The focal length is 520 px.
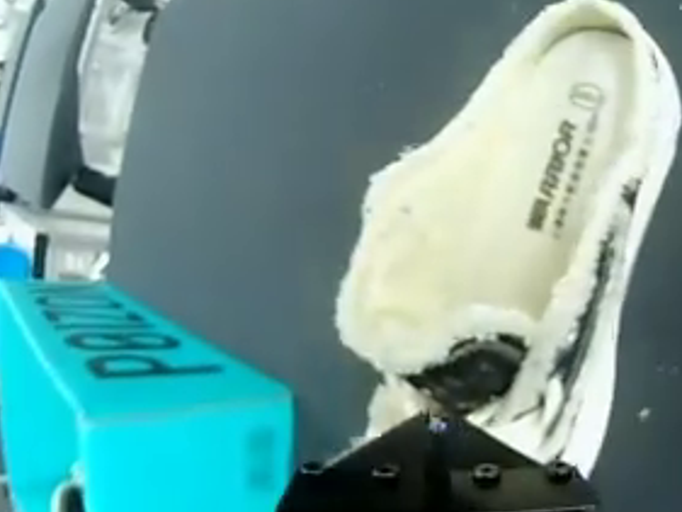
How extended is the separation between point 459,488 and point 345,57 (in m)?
0.321

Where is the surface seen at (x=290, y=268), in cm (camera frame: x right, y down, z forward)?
(-3.7, 0.9, 36.8)

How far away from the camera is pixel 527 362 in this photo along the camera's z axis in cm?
14.4

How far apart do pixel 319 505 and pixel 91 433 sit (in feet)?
0.729

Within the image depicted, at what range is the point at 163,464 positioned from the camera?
0.280 m

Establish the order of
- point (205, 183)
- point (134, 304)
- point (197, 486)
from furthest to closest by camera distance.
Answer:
point (134, 304) → point (205, 183) → point (197, 486)

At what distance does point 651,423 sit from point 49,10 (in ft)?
6.545

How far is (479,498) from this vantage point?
78 millimetres

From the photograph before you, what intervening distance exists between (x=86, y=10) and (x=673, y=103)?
1.255 meters

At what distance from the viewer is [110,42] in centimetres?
259.0

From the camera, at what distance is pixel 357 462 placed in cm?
9.2

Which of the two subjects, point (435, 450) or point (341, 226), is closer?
point (435, 450)

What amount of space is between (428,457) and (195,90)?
48.8 cm

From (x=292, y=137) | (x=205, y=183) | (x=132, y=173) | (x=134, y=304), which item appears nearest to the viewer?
(x=292, y=137)

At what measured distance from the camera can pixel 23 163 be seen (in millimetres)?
1295

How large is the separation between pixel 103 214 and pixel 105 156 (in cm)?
174.0

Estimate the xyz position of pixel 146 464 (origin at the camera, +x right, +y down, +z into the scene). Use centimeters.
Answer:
(-11.9, 12.2, 27.2)

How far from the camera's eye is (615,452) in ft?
0.667

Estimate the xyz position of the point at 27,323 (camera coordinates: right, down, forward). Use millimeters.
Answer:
(-267, 58, 372)

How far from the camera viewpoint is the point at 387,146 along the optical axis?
0.312 metres

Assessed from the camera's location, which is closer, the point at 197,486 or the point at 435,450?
the point at 435,450

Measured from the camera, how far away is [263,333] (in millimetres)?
385

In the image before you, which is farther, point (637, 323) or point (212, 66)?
point (212, 66)
